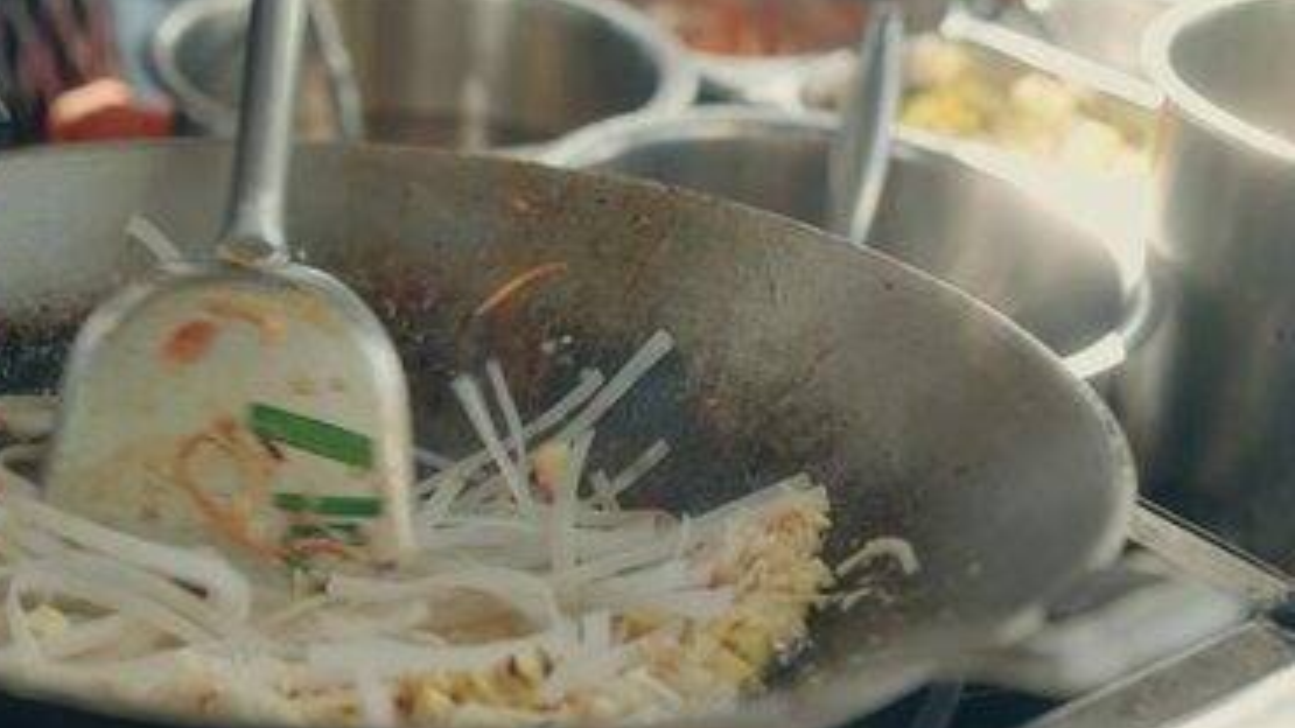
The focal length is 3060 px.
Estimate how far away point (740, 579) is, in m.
0.791
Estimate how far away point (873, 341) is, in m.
0.814
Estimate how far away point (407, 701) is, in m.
0.738
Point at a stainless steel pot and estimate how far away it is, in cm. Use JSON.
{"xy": [911, 222], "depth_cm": 112.1}
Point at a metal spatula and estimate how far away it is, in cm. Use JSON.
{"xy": [250, 348], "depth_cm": 83.5}
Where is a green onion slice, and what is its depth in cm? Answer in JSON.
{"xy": [309, 435], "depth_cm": 82.4}
